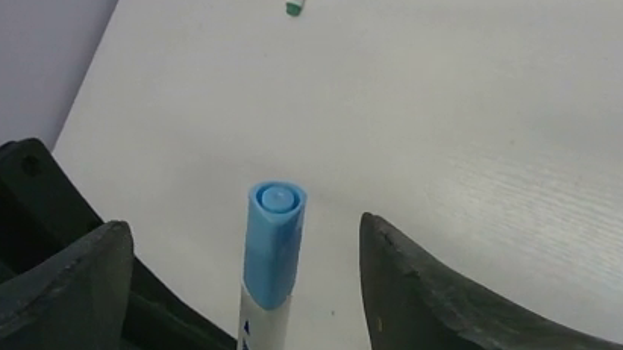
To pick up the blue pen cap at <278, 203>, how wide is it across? 1 centimetre
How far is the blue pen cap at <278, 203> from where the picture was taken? 12 centimetres
